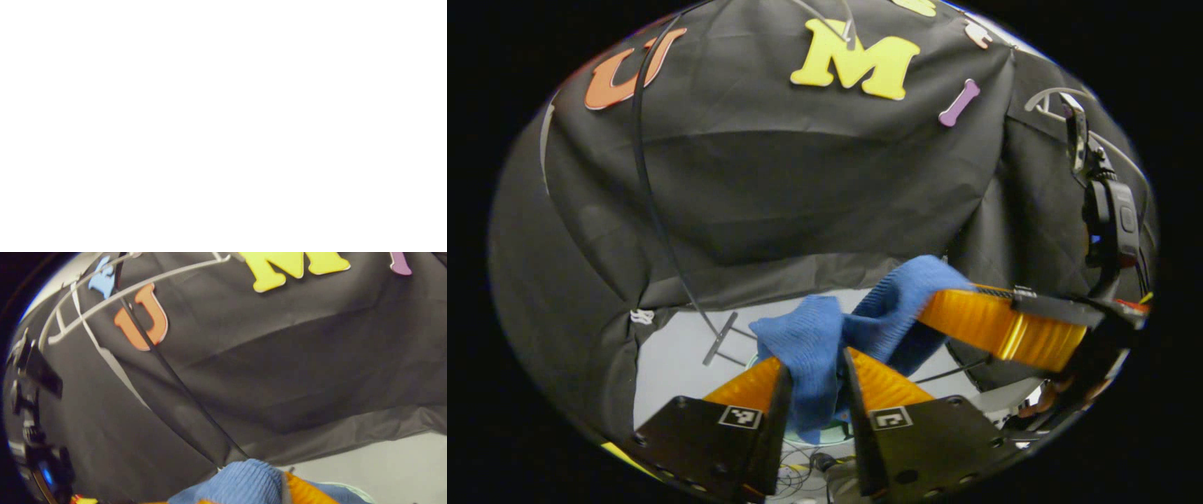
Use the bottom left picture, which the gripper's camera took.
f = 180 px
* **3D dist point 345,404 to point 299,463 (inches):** 23.0
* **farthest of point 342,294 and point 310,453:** point 310,453
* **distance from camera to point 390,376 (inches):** 21.7
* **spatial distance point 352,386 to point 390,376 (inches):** 8.5
